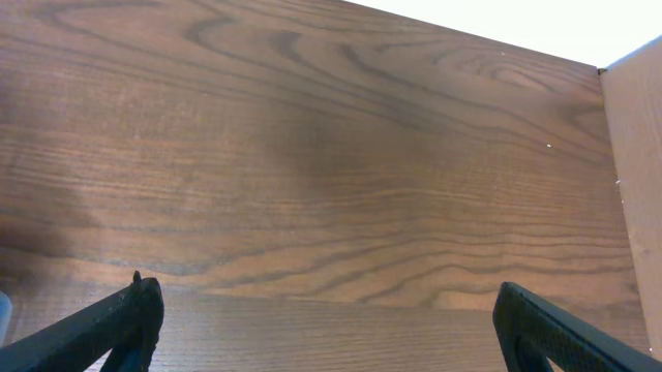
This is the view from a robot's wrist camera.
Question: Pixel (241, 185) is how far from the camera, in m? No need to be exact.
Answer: 0.32 m

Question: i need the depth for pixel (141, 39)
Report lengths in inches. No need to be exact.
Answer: 13 in

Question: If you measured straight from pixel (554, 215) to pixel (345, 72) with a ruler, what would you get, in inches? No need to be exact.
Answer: 12 in

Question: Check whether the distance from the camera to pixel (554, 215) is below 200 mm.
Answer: no

